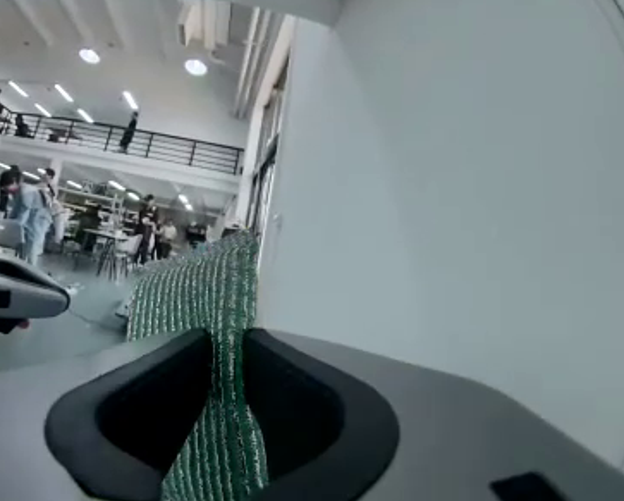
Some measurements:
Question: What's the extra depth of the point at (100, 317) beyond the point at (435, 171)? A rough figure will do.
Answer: 1.3 meters more distance.

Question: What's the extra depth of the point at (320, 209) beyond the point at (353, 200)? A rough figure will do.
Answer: 0.3 meters more distance.

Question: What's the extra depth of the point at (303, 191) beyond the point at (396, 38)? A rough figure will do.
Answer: 0.9 meters more distance.

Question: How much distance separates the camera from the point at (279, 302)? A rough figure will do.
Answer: About 1.7 meters.

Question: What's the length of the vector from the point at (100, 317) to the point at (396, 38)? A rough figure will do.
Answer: My estimate is 3.0 meters.

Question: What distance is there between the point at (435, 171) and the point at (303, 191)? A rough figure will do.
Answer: I'd say 1.1 meters.

